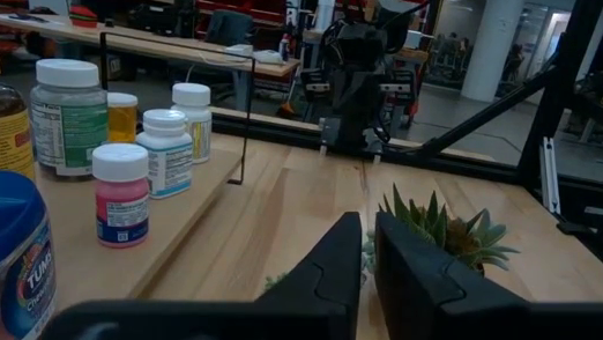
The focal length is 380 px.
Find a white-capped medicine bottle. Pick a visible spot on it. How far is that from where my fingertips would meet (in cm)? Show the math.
Where the fingertips would meet: at (374, 233), depth ≈ 11.0 cm
White-capped medicine bottle: at (164, 137), depth ≈ 36.9 cm
Forward = object depth - fingertip depth = 36.9 - 11.0 = 25.9 cm
Right of the fingertips ≈ -18.4 cm
Down from the fingertips ≈ -4.9 cm
Total distance = sqrt(forward^2 + right^2 + down^2) = sqrt(25.9^2 + (-18.4)^2 + (-4.9)^2) = 32.1 cm
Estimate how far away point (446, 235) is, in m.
0.308
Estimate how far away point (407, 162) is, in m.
0.762
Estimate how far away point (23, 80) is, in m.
3.270
